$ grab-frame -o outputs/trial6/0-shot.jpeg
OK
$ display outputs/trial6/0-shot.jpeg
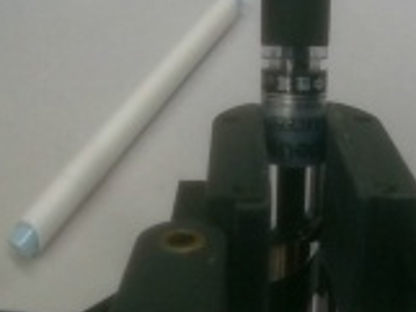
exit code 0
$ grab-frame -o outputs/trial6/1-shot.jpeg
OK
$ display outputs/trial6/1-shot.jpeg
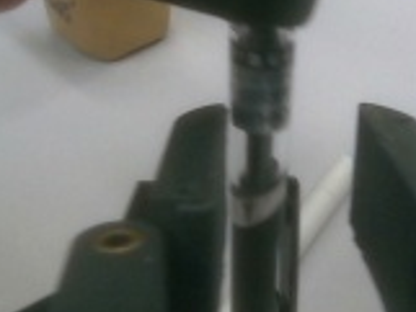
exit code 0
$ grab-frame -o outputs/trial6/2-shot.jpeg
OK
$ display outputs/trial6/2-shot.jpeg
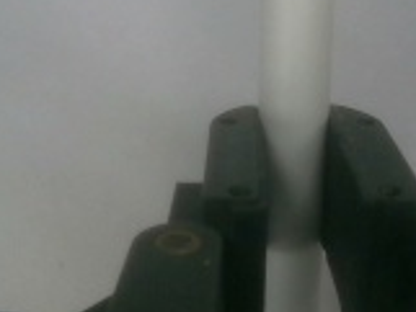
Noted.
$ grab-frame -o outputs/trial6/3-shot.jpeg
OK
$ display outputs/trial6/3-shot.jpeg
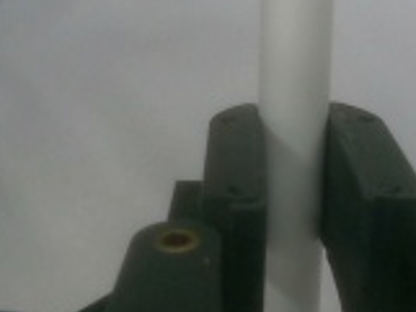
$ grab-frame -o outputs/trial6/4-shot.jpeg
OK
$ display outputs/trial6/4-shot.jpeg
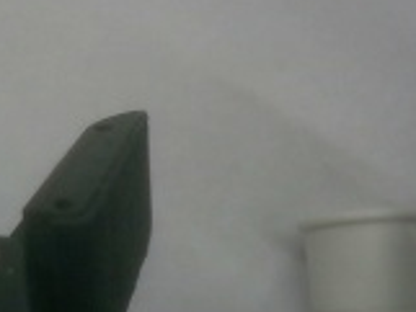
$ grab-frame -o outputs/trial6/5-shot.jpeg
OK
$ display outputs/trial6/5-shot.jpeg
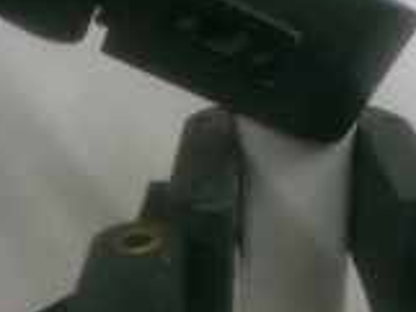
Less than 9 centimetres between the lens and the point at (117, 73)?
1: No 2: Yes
1
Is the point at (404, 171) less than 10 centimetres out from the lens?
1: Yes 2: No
1
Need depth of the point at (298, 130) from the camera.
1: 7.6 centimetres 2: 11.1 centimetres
1
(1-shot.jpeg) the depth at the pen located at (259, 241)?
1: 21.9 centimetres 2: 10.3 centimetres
2
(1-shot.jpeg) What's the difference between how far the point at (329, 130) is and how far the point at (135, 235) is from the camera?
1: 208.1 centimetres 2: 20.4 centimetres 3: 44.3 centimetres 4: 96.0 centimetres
2
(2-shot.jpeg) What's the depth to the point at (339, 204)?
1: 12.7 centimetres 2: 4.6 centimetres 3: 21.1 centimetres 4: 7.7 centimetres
4
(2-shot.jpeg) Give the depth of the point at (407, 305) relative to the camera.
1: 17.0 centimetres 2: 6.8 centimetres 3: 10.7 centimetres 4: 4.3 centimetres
2
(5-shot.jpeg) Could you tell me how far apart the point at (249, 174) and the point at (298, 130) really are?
1.5 centimetres.
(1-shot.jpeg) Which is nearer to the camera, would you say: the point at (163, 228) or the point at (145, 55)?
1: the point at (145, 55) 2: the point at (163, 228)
2
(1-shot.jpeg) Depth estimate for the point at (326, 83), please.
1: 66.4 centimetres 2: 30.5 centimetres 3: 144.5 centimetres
2
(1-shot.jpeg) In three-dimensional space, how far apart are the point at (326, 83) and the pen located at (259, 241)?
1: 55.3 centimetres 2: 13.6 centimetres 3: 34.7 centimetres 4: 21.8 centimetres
4
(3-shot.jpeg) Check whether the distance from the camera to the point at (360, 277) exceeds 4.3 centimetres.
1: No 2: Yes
2
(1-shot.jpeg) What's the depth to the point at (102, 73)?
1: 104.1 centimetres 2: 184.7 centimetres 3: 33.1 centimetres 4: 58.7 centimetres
3
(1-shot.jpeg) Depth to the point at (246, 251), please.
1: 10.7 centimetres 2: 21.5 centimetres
1
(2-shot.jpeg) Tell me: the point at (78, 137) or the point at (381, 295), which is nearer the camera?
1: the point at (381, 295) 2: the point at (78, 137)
1
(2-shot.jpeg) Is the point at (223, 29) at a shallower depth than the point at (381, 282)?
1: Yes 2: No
2
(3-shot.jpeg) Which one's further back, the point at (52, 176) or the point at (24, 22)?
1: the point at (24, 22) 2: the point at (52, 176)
1
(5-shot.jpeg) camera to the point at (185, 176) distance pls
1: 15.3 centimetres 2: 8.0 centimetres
2
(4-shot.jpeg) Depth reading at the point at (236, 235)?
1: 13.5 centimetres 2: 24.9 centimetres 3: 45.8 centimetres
1
